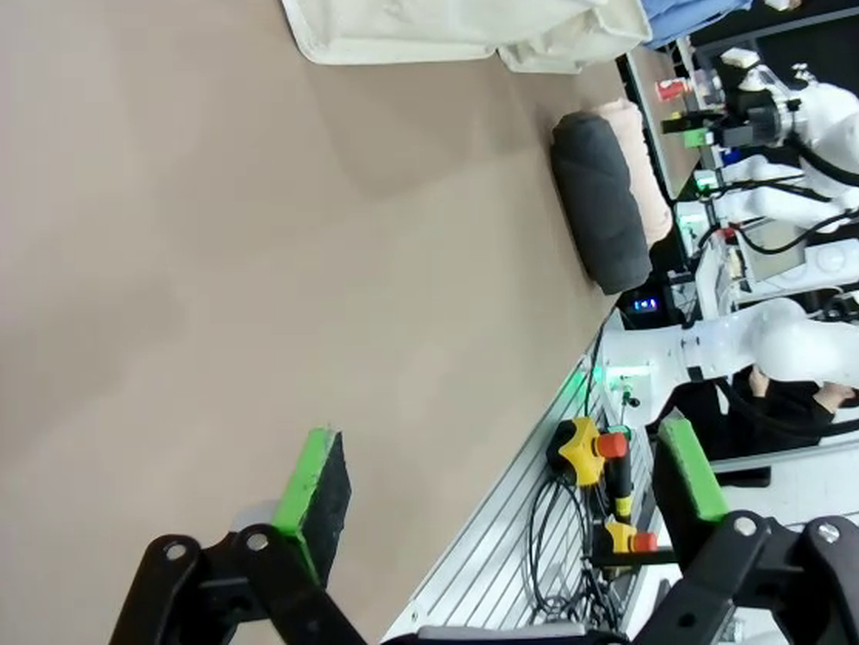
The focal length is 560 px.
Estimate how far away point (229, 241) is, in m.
0.248
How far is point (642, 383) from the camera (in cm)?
100.2
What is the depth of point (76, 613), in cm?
14.0
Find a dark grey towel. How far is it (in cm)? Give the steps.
Location: (591, 173)
Opposite edges: (573, 113), (625, 289)
Span in pixels = √((625 − 573)² + (289 − 113)²) = 184 px
Real span ≈ 21.0 cm
Depth = focal length × real span ÷ span in pixels = 560 × 21.0 ÷ 184 = 63.9 cm
